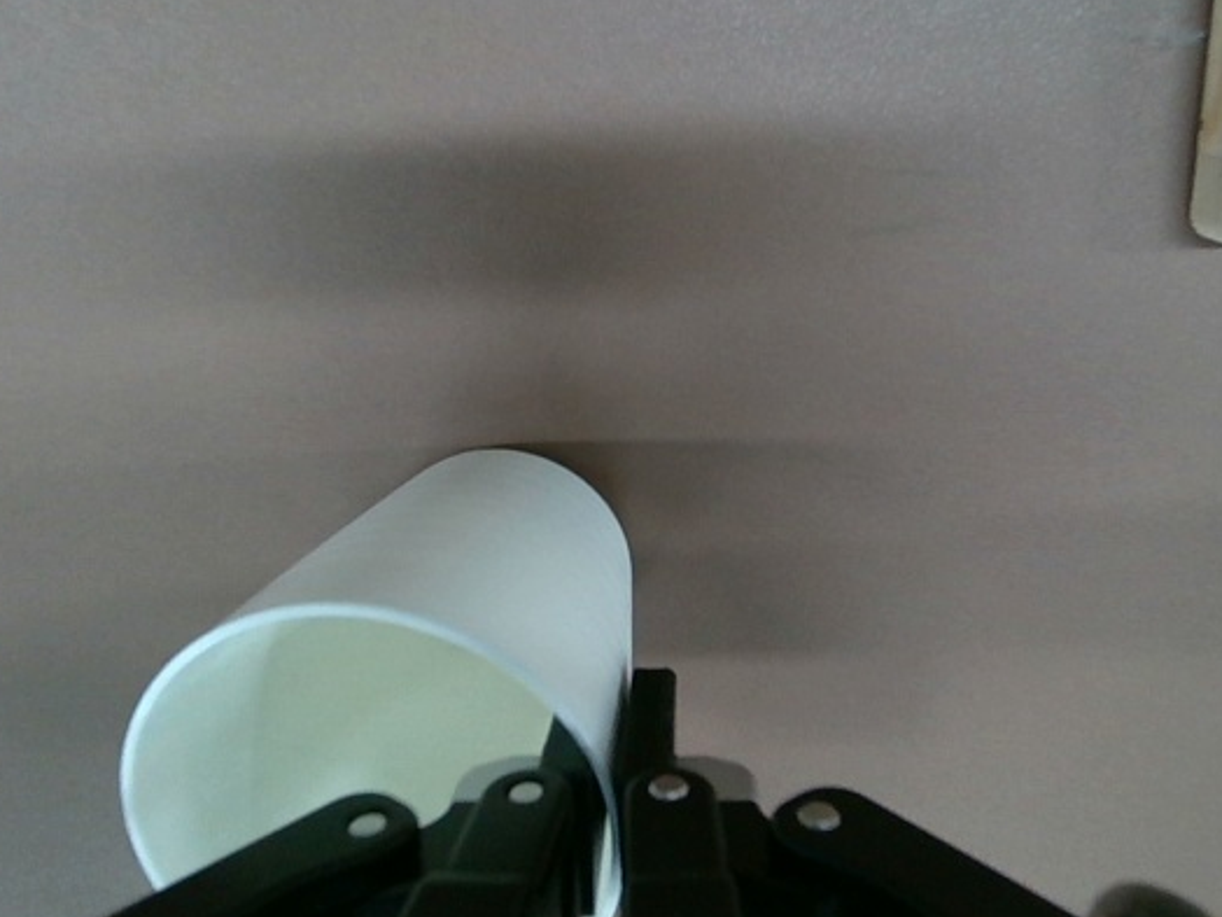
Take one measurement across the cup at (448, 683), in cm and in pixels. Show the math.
True span ≈ 6.5 cm
Edge pixels: (183, 649), (620, 705)
Span in pixels = √((620 - 183)² + (705 - 649)²) = 441 px
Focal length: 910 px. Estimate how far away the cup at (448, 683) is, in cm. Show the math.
Distance from the camera = focal length × true span / span in pixels = 910 × 6.5 / 441 = 13.4 cm
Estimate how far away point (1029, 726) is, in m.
0.206
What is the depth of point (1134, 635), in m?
0.196
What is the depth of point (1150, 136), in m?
0.163
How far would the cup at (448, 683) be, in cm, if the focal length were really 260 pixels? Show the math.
Distance from the camera = focal length × true span / span in pixels = 260 × 6.5 / 441 = 3.8 cm
